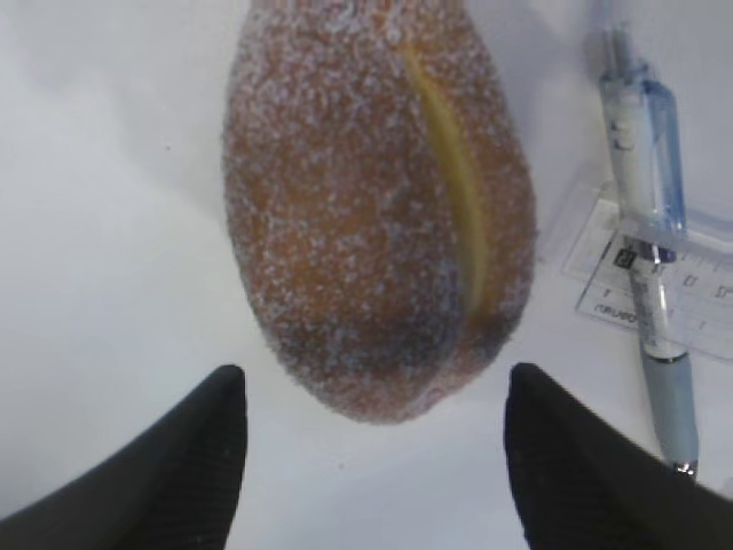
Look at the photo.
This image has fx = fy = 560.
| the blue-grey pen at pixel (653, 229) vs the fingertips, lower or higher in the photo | higher |
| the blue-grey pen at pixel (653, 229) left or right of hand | right |
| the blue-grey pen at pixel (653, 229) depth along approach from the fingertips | 1.9 inches |
